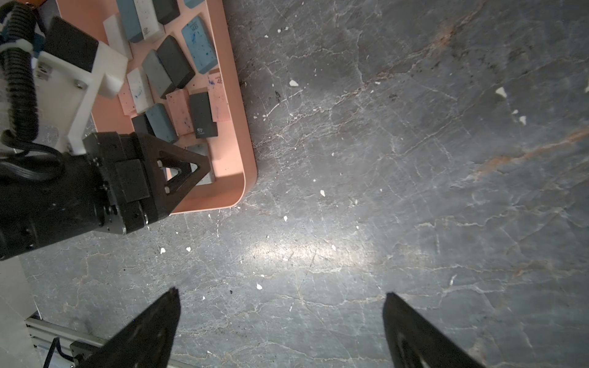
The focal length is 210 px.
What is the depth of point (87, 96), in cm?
16.7
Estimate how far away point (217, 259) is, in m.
0.282
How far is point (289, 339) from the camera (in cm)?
26.9
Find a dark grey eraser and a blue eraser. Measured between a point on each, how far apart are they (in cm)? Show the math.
Dark grey eraser: pixel (158, 77), depth ≈ 23.8 cm
Blue eraser: pixel (195, 32), depth ≈ 21.7 cm
Gap across the image ≈ 6.2 cm
Depth gap = 23.8 − 21.7 = 2.1 cm
Total distance = √(gap across the image² + depth gap²) = √(6.2² + 2.1²) = 6.5 cm
